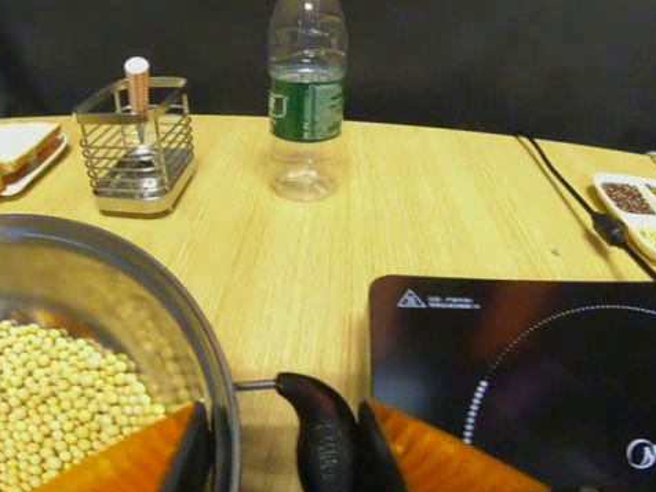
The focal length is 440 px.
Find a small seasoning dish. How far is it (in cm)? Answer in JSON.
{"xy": [640, 204], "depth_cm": 34.8}
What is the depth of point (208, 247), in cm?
33.1
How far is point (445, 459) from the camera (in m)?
0.099
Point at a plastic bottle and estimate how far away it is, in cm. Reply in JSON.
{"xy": [309, 35], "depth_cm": 30.4}
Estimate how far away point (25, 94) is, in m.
0.621
